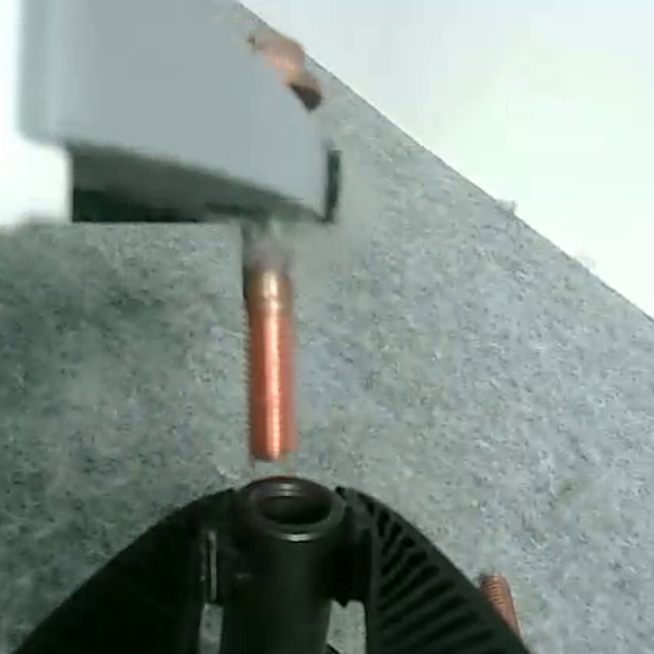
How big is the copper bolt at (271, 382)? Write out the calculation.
Physical span ≈ 3.3 cm
Edge pixels: (268, 264), (274, 460)
Span in pixels = √((274 − 268)² + (460 − 264)²) = 196 px
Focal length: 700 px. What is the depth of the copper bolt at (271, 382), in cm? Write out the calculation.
Depth = focal length × physical span / span in pixels = 700 × 3.3 / 196 = 11.8 cm
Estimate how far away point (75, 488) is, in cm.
20.9
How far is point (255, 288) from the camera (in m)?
0.122
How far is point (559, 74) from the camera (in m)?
0.429
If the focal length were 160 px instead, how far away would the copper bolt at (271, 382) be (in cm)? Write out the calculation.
Depth = focal length × physical span / span in pixels = 160 × 3.3 / 196 = 2.7 cm
